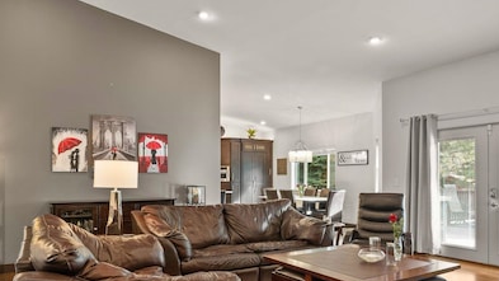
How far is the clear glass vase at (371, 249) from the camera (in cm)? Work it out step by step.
Opposite edges: (357, 253), (385, 253)
True size: about 22.4 cm
Size in the image = 385 - 357 = 28 px
Focal length: about 380 px
Depth = focal length * true size / size in the image = 380 * 22.4 / 28 = 304.0 cm
